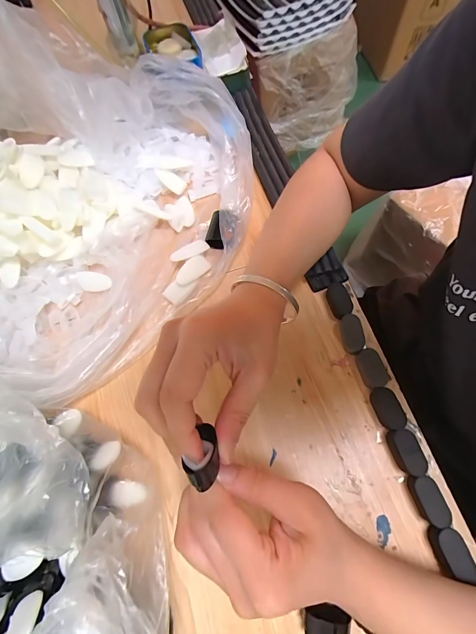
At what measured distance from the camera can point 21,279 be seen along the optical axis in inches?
13.56

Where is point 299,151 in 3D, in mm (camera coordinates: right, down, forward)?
(259, -694, 1254)

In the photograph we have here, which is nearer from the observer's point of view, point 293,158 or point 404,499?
point 404,499

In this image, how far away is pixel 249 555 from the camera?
15.3 centimetres

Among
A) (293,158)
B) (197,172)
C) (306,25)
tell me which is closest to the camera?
(197,172)

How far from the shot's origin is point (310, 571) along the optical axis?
158mm

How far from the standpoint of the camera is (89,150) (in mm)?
401

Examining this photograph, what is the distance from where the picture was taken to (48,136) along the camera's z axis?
42.0 centimetres

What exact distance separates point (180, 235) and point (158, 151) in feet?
0.437

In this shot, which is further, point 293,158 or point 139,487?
point 293,158

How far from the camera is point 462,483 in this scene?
313 millimetres

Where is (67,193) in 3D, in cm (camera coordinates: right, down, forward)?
(-18.7, -13.6, 32.8)

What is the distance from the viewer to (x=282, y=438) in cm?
28.3

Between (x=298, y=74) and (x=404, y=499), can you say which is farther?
(x=298, y=74)

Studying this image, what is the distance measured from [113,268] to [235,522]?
28.5 centimetres

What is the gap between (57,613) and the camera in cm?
14.9

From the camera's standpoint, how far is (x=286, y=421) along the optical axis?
0.288m

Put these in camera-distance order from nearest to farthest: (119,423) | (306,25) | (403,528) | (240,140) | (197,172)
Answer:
1. (403,528)
2. (119,423)
3. (240,140)
4. (197,172)
5. (306,25)

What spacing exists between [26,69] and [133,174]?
154mm

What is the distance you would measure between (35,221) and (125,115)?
0.555 ft

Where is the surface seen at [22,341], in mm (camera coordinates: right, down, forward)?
(-230, 26, 320)

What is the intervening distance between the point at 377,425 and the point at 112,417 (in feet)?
0.858

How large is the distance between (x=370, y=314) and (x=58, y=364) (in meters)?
0.385
